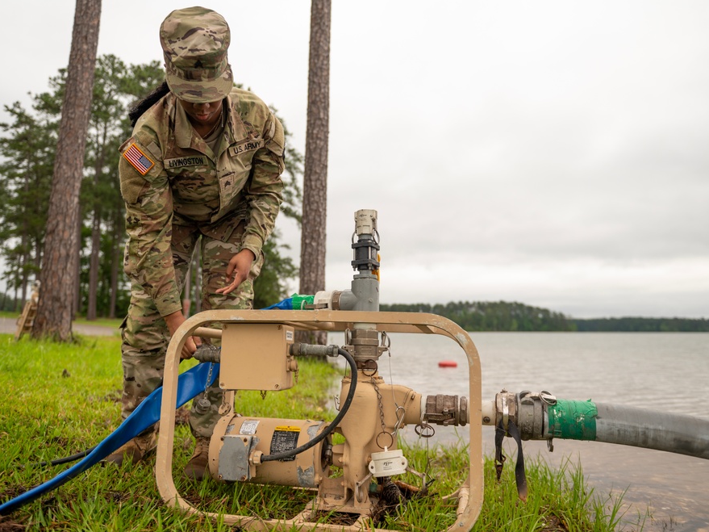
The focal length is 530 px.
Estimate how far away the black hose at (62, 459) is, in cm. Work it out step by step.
Edges: (35, 464), (95, 447)
Real span ≈ 29.3 cm
Span in the image = √((95 - 35)² + (464 - 447)²) = 62 px
Distance = focal length · real span / span in the image = 530 · 29.3 / 62 = 250.5 cm
